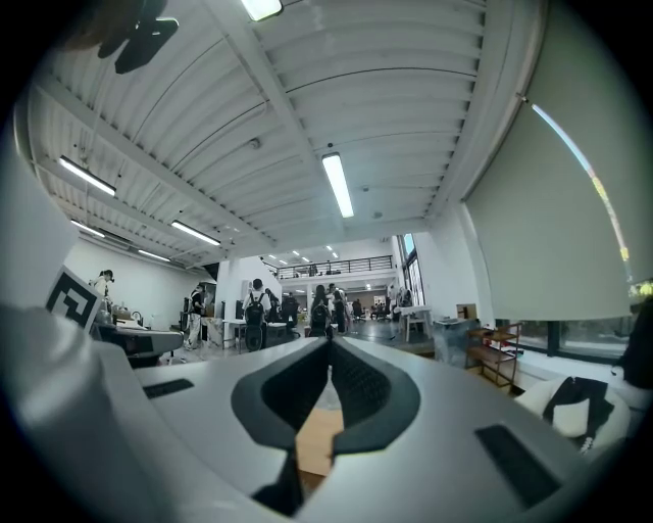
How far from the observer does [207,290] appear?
4598 mm

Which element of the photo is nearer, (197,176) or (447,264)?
(197,176)

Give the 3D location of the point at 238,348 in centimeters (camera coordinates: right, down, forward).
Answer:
(-238.4, 224.4, 337.3)

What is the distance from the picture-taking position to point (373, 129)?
51.30 inches

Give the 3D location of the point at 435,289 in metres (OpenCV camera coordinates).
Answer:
(2.373, 0.607, 3.067)

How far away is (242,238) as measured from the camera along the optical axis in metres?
3.524

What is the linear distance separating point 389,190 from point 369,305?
482.2 cm

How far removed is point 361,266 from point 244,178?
4.968 metres

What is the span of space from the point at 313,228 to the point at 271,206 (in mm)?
1083

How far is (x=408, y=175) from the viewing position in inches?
75.59

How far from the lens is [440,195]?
6.976ft

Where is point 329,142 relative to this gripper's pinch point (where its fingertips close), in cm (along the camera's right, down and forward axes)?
(-0.2, -138.9, 135.9)

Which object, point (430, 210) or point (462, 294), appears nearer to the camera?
point (462, 294)

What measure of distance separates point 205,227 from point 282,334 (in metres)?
2.980

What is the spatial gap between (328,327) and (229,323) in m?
3.021

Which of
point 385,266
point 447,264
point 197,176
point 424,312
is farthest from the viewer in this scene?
point 385,266

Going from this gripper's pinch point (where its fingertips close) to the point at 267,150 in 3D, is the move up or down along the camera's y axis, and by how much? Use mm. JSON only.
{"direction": "up", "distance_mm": 1344}

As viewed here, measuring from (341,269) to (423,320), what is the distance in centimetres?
370.8

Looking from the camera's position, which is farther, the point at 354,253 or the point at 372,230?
the point at 354,253

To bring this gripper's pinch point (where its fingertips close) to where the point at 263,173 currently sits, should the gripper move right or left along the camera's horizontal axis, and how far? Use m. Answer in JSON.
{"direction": "left", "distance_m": 0.874}

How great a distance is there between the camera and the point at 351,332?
4.395 metres

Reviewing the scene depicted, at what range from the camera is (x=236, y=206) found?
238.9 cm

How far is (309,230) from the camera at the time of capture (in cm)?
342.8

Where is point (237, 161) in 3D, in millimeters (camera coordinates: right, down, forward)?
(-1149, -1250, 1548)

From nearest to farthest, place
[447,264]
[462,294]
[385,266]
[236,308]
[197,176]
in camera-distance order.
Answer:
[197,176] < [462,294] < [447,264] < [236,308] < [385,266]

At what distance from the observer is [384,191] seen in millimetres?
2282

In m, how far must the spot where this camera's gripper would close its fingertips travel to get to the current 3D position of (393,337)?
3.936
